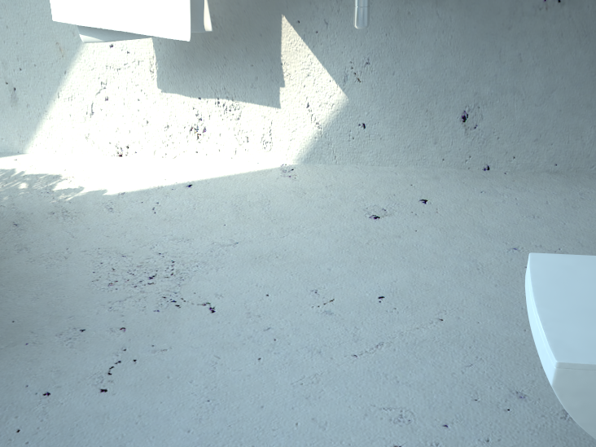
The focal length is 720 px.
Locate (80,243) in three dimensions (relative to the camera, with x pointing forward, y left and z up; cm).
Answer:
(207, 61, -6)

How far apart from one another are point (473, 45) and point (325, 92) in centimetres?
48

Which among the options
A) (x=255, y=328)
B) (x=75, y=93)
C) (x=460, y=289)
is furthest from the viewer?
(x=75, y=93)

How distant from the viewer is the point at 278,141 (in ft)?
8.01

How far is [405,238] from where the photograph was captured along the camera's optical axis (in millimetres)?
2038

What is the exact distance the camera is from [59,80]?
244 cm

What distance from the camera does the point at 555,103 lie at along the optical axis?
2245 millimetres

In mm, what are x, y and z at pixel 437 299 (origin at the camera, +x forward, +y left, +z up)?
(1785, -349, -189)

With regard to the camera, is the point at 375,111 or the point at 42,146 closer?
the point at 375,111

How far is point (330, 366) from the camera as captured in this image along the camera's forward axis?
5.19 ft

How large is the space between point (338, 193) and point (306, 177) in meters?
0.15

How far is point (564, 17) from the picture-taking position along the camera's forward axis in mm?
2113

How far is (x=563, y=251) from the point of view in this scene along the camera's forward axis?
1.95 m

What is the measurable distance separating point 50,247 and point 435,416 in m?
1.19

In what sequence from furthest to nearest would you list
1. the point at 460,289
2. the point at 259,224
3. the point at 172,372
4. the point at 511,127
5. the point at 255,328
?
the point at 511,127, the point at 259,224, the point at 460,289, the point at 255,328, the point at 172,372

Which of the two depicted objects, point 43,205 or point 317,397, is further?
point 43,205

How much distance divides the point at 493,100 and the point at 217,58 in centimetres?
88

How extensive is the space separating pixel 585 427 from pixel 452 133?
1.42m

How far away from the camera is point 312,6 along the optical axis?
2200 mm

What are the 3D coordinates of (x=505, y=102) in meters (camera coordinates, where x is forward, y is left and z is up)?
(2.27, -0.65, 0.38)

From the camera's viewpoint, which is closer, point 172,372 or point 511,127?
point 172,372

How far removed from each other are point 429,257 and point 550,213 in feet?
1.50

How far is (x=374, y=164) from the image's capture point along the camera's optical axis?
2435mm
